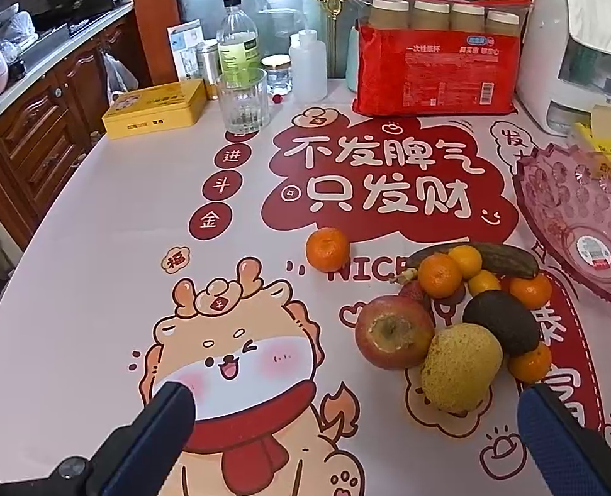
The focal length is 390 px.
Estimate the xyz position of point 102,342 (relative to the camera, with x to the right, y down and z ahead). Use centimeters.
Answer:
(-22.1, 9.6, 36.7)

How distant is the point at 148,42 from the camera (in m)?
0.667

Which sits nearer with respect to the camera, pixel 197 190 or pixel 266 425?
pixel 266 425

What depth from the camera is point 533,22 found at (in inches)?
19.76

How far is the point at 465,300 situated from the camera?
366 millimetres

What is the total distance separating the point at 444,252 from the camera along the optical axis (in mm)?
373

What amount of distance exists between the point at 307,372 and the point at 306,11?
646 millimetres

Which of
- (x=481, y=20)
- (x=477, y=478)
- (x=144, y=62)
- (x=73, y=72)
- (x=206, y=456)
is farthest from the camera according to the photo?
(x=144, y=62)

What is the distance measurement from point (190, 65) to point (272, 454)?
2.209 feet

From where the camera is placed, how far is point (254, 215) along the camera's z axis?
46.9 cm

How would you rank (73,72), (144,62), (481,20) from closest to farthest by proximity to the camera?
1. (481,20)
2. (73,72)
3. (144,62)

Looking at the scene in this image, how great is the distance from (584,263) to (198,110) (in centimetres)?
64.7

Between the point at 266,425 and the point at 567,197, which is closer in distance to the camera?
the point at 266,425

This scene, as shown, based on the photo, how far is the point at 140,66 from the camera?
187.6 cm

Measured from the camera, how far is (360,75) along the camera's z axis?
0.565m

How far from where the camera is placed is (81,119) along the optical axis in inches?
58.26

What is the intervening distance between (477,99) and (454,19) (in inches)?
5.79

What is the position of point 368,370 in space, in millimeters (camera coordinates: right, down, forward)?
(55, 109, 328)

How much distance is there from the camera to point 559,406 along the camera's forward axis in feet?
0.261

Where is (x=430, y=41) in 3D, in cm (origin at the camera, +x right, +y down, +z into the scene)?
(17.8, -31.5, 50.2)

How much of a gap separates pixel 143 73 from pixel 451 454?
224.3 centimetres

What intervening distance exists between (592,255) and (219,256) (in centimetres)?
45.2

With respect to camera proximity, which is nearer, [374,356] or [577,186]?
[374,356]
